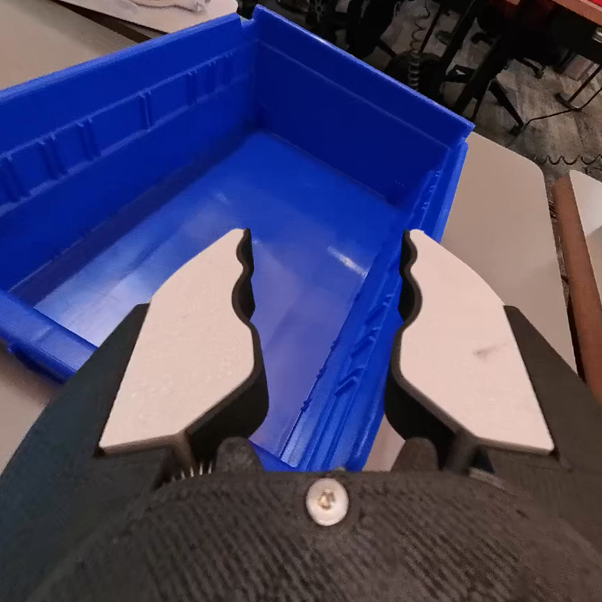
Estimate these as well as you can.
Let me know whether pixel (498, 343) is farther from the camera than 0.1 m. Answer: no
